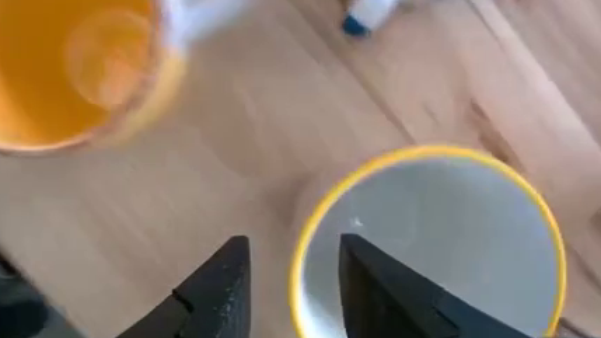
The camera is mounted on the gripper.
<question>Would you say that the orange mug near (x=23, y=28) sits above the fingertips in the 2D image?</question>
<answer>Yes.</answer>
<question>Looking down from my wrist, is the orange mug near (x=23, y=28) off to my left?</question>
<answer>Yes.</answer>
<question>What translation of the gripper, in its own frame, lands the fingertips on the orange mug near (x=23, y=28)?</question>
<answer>11.1 centimetres left, 4.7 centimetres up, 11.0 centimetres forward.</answer>
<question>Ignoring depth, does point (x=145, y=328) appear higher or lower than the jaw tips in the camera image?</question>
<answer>Lower.</answer>
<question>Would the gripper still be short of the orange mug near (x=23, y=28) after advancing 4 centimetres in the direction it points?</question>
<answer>Yes.</answer>
